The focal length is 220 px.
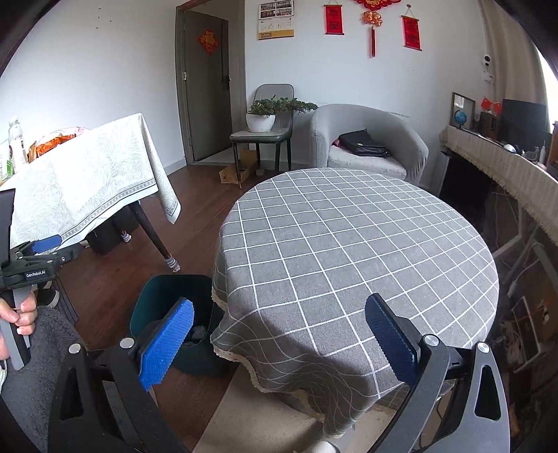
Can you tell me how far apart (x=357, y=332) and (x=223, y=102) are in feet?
10.018

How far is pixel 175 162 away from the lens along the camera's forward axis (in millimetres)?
2171

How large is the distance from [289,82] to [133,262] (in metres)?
1.750

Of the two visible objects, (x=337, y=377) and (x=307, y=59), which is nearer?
(x=337, y=377)

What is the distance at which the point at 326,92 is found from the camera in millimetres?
1411

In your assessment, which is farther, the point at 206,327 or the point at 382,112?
the point at 382,112

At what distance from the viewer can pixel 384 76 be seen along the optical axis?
115.5 centimetres

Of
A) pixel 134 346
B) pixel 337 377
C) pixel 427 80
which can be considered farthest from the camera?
pixel 427 80

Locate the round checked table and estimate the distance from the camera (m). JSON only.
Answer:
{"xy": [352, 251], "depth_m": 0.269}

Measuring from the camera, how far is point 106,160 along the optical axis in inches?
18.24

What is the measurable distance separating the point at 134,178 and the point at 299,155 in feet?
4.858

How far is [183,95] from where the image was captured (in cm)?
186.4

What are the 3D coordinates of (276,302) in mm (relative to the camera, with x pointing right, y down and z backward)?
(-2, 68, -208)

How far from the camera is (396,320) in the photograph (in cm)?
7.7

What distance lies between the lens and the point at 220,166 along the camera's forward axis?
2.202 metres

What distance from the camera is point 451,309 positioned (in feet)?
0.581

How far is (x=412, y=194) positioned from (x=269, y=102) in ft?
4.091

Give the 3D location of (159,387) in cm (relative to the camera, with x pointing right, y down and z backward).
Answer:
(-40.0, 51.3, -50.0)
